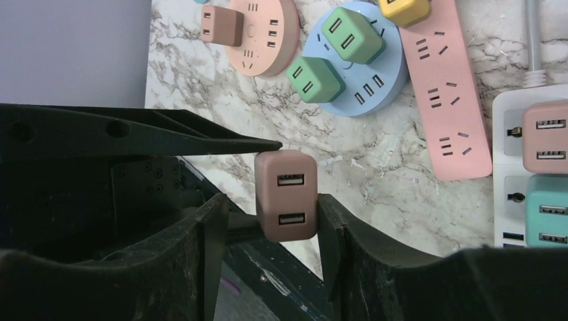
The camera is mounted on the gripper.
For the longest reach from an image edge to the teal charger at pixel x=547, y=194, should the arm enter from the left or right edge?
1) right
2) left
-> 2
A person stands opposite the camera, facing it. Is 'reach right from the teal charger' the right advice for getting the plug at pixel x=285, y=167?
1) no
2) yes
-> 2
To crop the plug out of the photo while keeping the pink power strip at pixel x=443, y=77, which edge should you trim from: top or bottom?
1) bottom
2) top
-> 1
Would an on-camera flash light the plug less strongly than the pink power strip?
1) yes
2) no
-> 2
Suppose someone insists the plug is not closer to the camera than the pink power strip. Are they wrong or right?
1) wrong
2) right
-> 1
If the picture were flipped upside down, would the plug be below the pink power strip?
1) no
2) yes
-> 1
